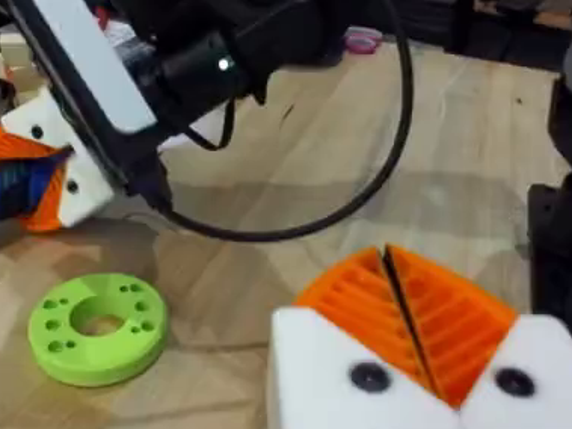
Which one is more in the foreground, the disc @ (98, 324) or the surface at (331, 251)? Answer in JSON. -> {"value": "disc @ (98, 324)"}
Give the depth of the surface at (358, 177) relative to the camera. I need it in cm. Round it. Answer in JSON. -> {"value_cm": 57}
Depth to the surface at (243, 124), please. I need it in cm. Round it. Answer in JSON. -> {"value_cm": 64}
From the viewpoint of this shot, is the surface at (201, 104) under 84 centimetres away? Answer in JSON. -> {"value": true}
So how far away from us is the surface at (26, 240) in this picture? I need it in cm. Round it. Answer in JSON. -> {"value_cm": 43}
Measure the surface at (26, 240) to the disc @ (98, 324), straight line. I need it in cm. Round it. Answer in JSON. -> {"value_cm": 12}
